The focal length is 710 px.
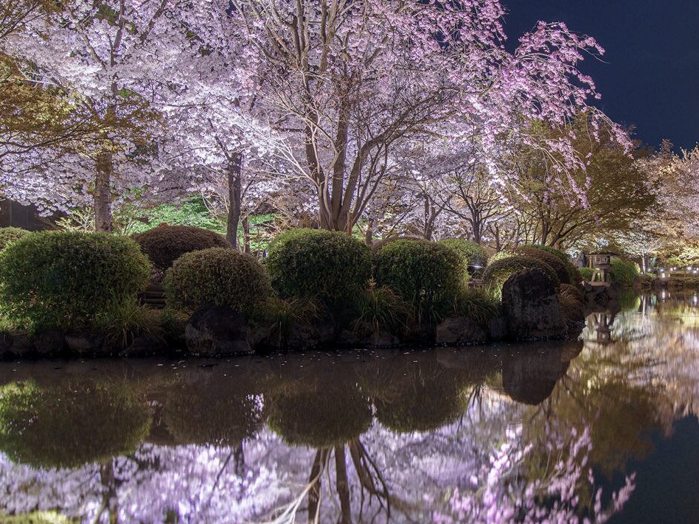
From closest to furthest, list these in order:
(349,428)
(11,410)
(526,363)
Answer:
(349,428)
(11,410)
(526,363)

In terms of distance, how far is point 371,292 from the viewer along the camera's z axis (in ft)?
37.2

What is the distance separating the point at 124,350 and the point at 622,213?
688 inches

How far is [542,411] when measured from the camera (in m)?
5.84

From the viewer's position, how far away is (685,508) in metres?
3.38

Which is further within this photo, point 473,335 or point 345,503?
point 473,335

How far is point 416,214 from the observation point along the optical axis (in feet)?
72.8

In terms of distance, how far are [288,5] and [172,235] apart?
501 centimetres

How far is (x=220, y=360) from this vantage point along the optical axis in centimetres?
989

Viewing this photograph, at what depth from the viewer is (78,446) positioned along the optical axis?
522 centimetres

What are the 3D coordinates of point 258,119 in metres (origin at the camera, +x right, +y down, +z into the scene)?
(-1.76, -2.95, 15.39)

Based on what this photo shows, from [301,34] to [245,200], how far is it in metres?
9.24

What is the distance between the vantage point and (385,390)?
718 cm

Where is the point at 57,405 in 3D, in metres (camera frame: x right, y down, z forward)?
(-2.44, 1.24, 6.88)

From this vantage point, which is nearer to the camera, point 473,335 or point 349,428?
point 349,428

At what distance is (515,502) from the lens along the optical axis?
359 centimetres

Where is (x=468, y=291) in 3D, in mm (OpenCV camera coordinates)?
(2039, 494, 11901)

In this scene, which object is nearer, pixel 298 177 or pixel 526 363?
pixel 526 363

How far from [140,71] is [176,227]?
11.1ft

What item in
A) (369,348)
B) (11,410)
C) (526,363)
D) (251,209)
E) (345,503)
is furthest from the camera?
(251,209)

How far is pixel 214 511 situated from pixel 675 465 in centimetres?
264

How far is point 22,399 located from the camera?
733 centimetres

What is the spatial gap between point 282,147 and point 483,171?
174 inches
